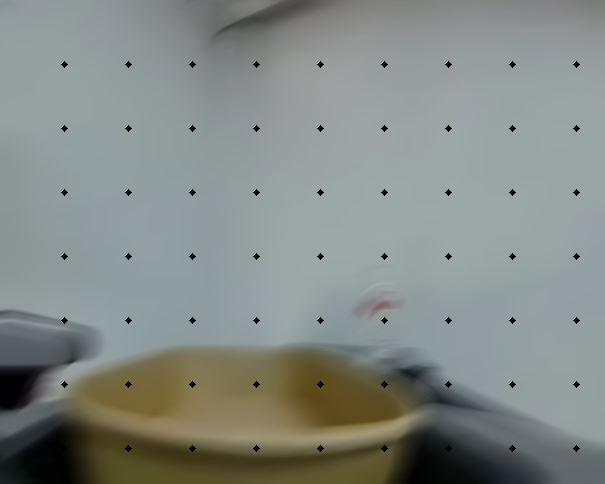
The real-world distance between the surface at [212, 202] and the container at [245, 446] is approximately 107.5 cm.
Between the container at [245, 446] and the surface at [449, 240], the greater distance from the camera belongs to the surface at [449, 240].
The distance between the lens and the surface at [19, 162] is 36.2 cm.
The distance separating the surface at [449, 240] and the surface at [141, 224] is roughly 92.9 cm.
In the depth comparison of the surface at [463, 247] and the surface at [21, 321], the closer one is the surface at [21, 321].
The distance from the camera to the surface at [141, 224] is 67.8 cm.
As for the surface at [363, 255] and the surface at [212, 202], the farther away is the surface at [212, 202].
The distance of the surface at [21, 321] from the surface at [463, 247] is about 94.4 cm.
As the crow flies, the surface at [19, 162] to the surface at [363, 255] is 96.0 cm.
